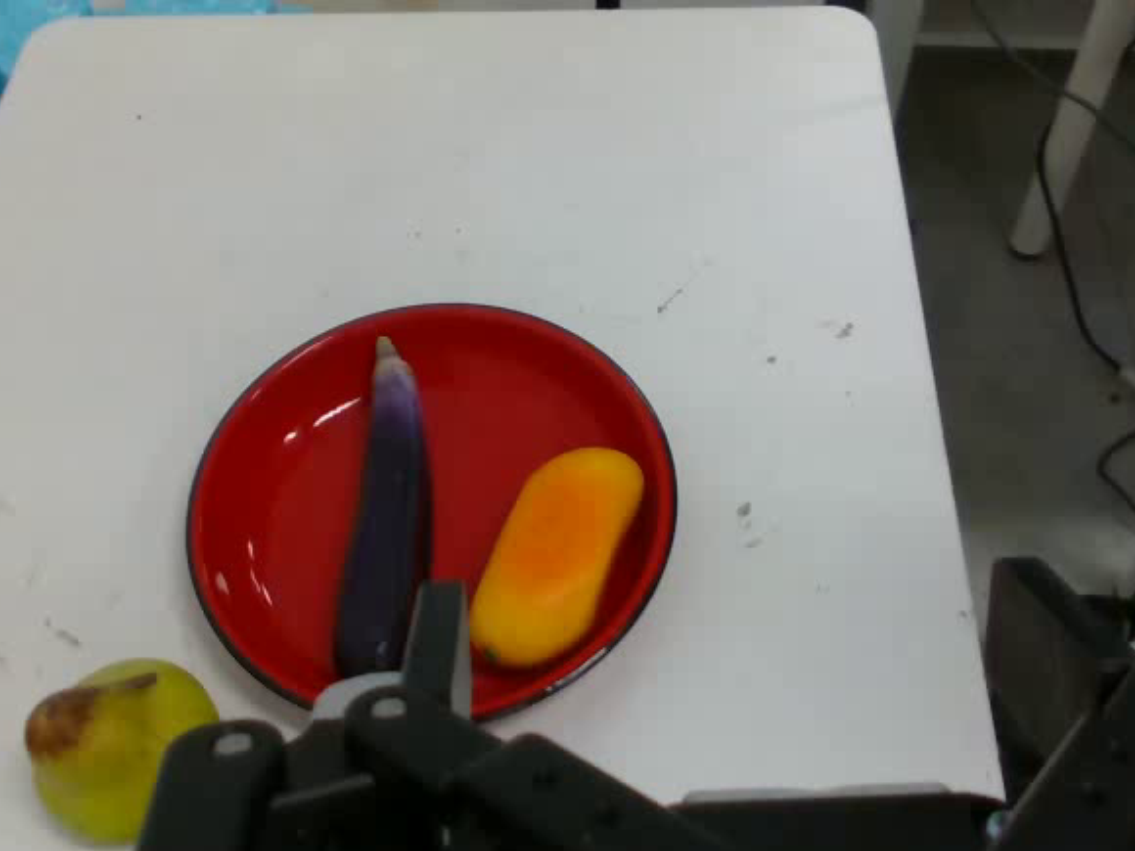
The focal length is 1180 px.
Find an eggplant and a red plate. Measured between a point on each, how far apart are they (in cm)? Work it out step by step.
Eggplant: pixel (390, 542), depth: about 55.6 cm
Red plate: pixel (517, 392), depth: about 63.1 cm
Offset across the image: about 9.6 cm
Depth offset = 63.1 - 55.6 = 7.5 cm
Total distance = sqrt(offset across the image^2 + depth offset^2) = sqrt(9.6^2 + 7.5^2) = 12.2 cm
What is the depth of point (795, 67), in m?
0.777
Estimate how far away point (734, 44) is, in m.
0.794
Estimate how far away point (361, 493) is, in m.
0.582
